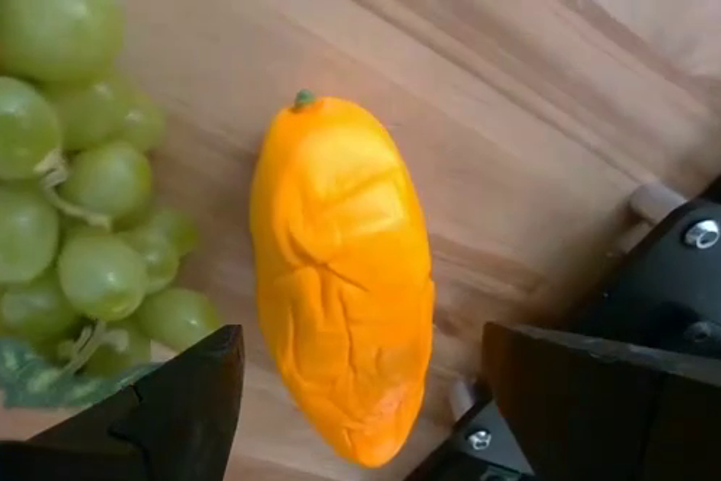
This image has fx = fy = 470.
What horizontal direction, left or right, takes the orange toy mango located at (342, 275) to the green grapes located at (54, 190) in this picture? Answer: Left.
quick one: in the image, would the green grapes located at (54, 190) go down or up to get to the orange toy mango located at (342, 275)? Answer: Down.
